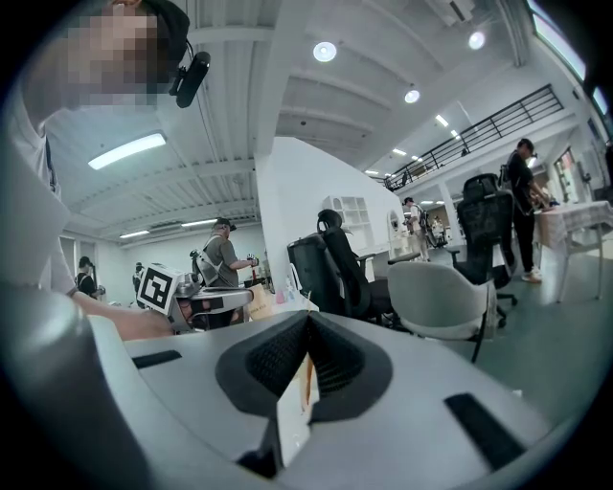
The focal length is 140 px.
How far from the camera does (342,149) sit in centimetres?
606.9

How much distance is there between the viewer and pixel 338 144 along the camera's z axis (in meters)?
5.708

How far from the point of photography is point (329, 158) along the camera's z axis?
3100mm

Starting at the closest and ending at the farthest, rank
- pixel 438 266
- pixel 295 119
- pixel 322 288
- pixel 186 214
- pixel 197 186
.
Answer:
1. pixel 438 266
2. pixel 322 288
3. pixel 197 186
4. pixel 186 214
5. pixel 295 119

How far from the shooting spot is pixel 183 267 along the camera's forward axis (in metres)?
3.175

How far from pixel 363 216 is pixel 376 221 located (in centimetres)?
49.7

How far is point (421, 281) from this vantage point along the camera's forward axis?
1.276 feet

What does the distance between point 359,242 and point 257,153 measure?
2.463 metres

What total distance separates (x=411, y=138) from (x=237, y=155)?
587.3 centimetres

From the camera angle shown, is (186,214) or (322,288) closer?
(322,288)

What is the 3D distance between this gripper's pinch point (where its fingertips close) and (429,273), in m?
0.462

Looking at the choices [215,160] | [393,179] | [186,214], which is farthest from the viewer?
[393,179]

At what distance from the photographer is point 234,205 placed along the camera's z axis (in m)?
3.454

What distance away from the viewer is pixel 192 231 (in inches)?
134.97

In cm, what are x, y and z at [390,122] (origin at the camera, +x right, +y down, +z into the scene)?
(314.3, -449.6, 406.9)

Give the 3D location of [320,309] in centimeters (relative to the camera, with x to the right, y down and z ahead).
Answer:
(13.3, 66.4, 133.9)

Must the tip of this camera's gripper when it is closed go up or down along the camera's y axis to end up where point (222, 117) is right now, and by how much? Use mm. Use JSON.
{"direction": "up", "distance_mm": 1504}

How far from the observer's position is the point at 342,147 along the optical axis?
598.8 centimetres

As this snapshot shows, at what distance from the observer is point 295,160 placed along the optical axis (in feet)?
8.992

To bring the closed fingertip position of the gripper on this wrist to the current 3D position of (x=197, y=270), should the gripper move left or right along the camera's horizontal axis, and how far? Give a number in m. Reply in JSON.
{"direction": "left", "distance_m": 1.134}

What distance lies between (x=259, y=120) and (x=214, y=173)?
1.219 m

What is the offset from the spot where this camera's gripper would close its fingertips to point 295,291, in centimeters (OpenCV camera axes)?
(-8.5, 34.6, 102.2)

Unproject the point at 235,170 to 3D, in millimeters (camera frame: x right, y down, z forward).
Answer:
(-1150, -1146, 2045)

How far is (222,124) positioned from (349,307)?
2.338 m

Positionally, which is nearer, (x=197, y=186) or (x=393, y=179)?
(x=197, y=186)

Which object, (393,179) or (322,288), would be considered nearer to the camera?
(322,288)

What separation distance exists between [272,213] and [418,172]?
5.833 meters
